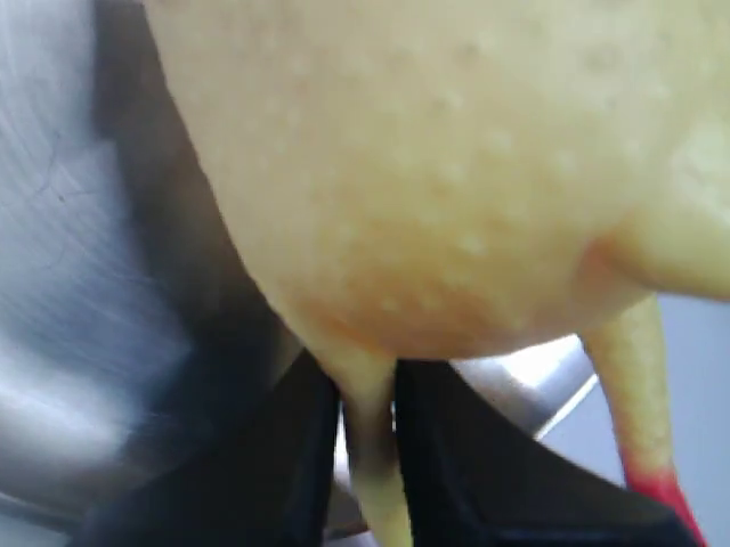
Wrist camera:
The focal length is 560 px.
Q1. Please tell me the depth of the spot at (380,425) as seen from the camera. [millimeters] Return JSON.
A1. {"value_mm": 101}

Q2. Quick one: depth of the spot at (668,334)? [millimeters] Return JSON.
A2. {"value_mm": 199}

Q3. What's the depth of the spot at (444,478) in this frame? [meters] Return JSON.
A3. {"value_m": 0.067}

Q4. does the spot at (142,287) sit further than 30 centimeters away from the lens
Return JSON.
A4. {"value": false}

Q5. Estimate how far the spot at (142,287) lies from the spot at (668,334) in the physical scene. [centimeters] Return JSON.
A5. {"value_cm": 17.4}

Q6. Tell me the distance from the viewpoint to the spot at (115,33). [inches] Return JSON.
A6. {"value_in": 4.9}

